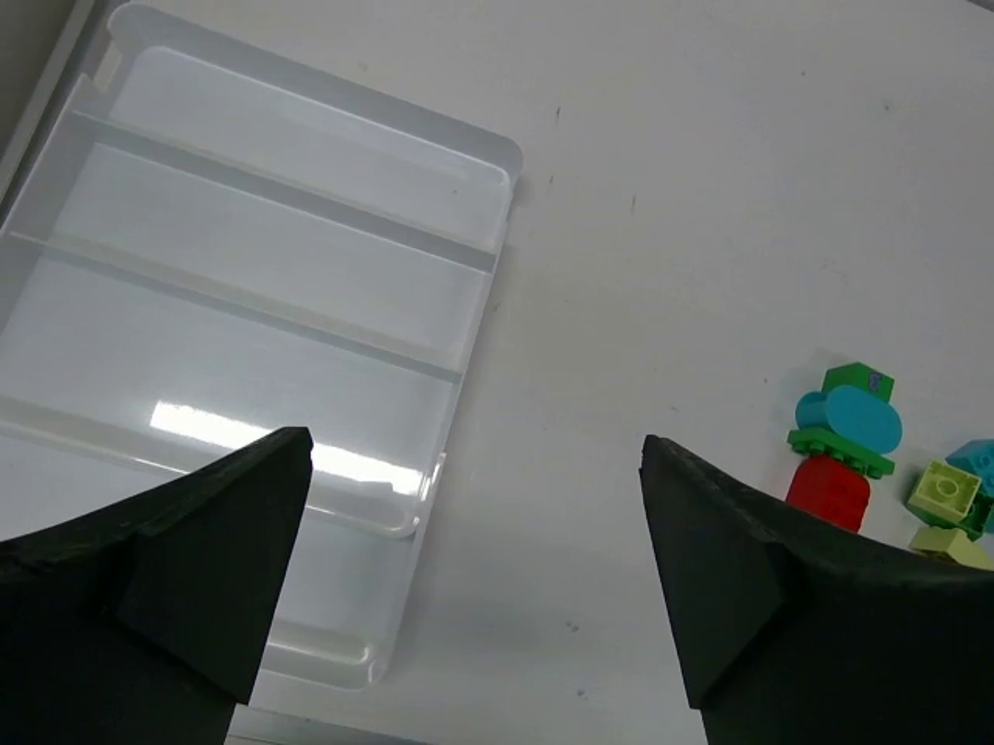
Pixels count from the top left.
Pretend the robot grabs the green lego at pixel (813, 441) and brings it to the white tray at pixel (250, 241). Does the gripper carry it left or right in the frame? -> left
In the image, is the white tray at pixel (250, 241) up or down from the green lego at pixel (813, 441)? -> up
